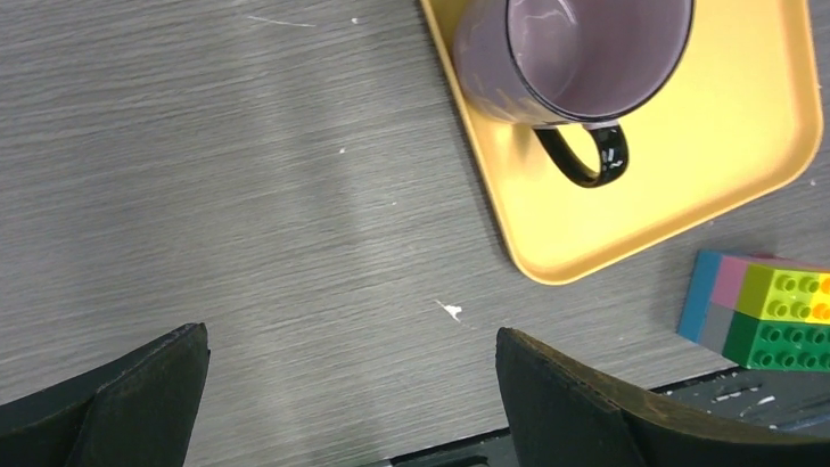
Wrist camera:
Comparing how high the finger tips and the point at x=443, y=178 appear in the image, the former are lower.
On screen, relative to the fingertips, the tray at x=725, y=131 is higher.
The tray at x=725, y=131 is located 32.0 centimeters from the end effector's fingertips.
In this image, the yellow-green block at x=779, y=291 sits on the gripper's right.
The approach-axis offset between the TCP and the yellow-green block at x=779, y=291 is 9.7 centimeters.
